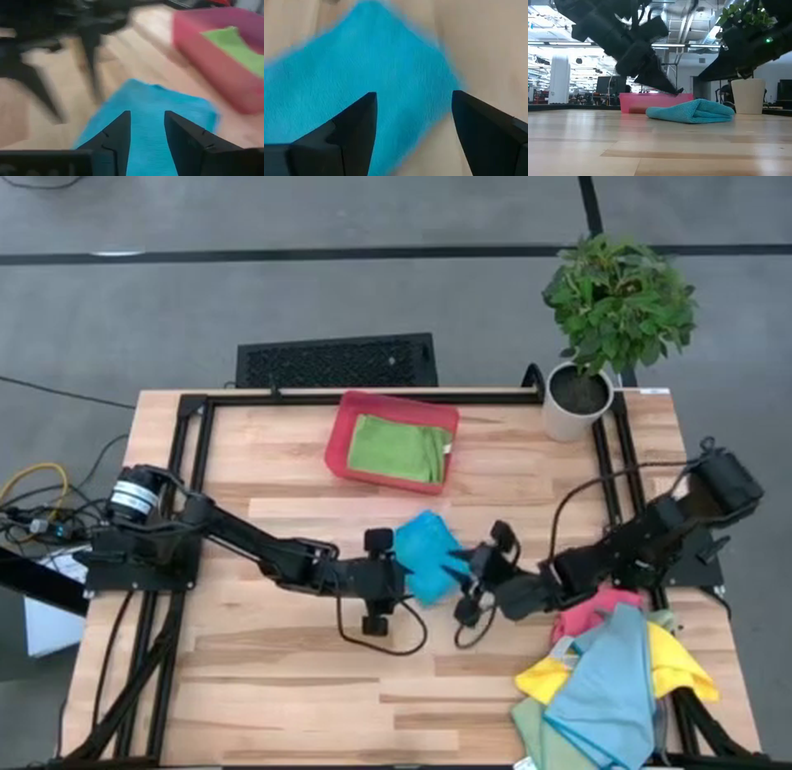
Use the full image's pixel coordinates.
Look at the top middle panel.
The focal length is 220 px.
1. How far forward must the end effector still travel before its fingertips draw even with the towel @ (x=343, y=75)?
~2.9 inches
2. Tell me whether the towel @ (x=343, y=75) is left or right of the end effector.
Left
